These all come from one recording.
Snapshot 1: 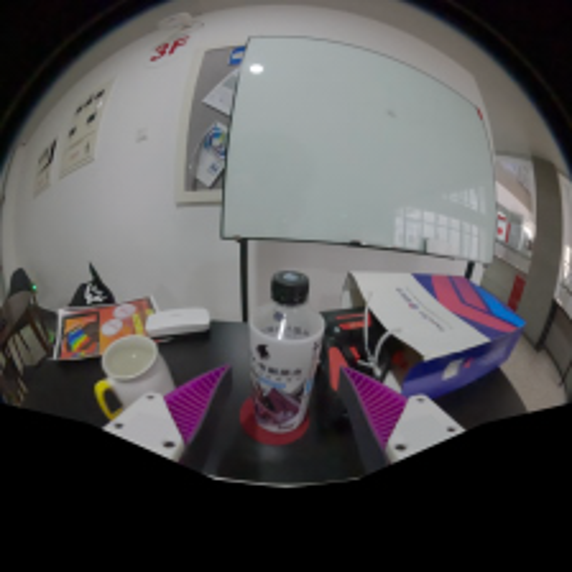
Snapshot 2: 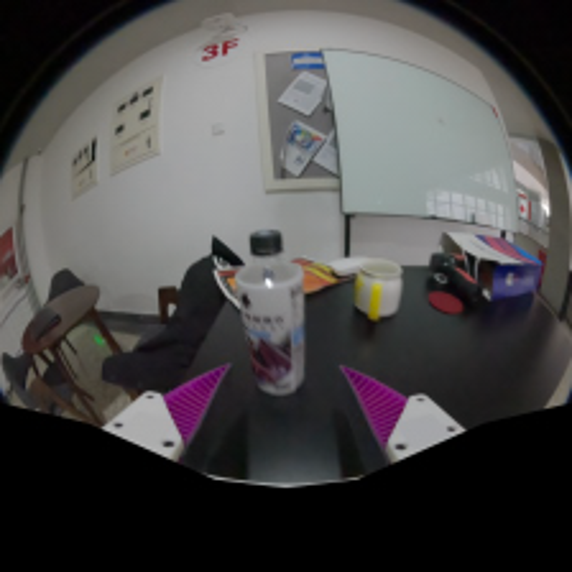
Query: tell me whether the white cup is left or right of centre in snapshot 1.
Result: left
